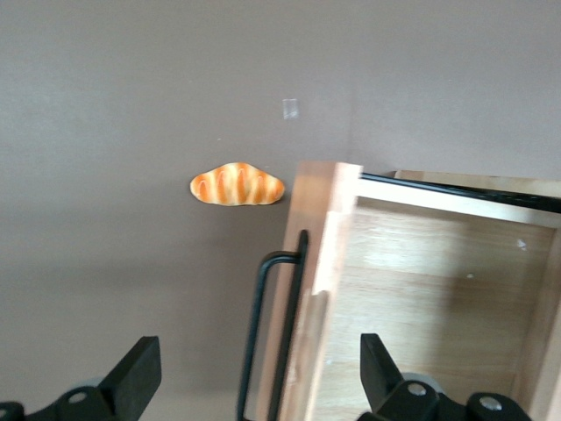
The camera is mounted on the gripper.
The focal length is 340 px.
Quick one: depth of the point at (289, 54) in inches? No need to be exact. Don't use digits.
twenty inches
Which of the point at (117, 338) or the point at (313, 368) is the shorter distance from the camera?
the point at (313, 368)
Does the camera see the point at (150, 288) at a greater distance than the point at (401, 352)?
yes
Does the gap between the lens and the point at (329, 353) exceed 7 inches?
yes
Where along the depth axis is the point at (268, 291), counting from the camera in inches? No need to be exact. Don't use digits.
twenty-two inches
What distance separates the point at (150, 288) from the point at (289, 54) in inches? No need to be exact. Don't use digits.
sixteen inches
